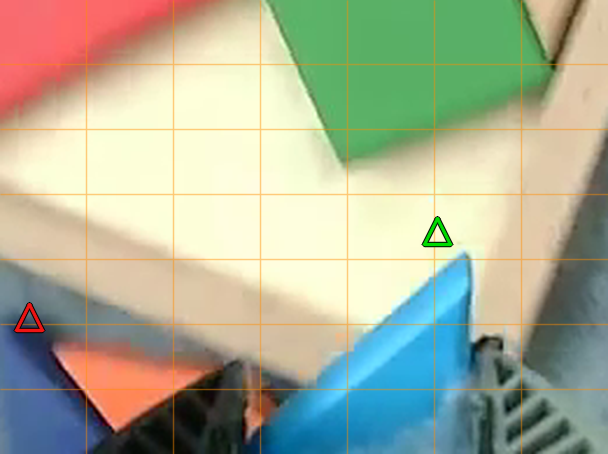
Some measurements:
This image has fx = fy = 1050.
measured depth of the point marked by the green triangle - 17.3 cm
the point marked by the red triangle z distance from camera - 20.3 cm
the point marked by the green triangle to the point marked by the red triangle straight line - 8.3 cm
